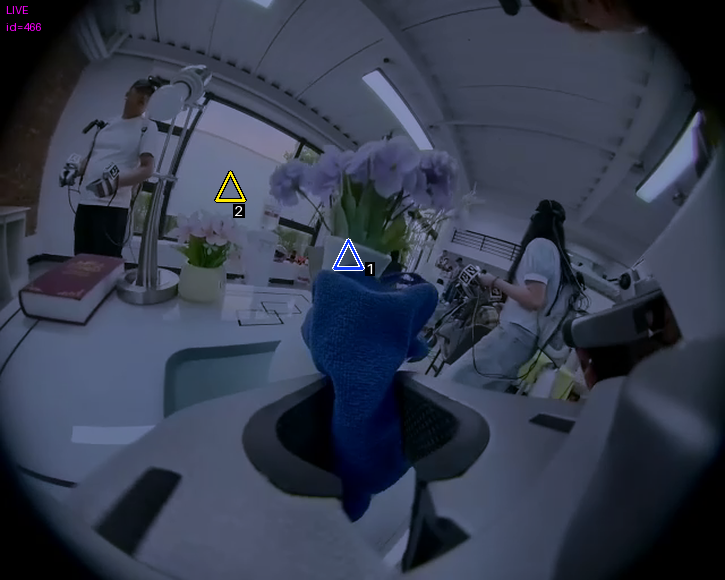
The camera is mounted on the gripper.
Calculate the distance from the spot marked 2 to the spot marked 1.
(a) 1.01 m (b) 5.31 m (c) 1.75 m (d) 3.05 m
(d) 3.05 m
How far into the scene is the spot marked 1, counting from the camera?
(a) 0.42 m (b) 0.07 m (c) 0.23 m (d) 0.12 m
(d) 0.12 m
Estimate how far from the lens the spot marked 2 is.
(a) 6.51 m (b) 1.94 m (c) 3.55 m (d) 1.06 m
(b) 1.94 m
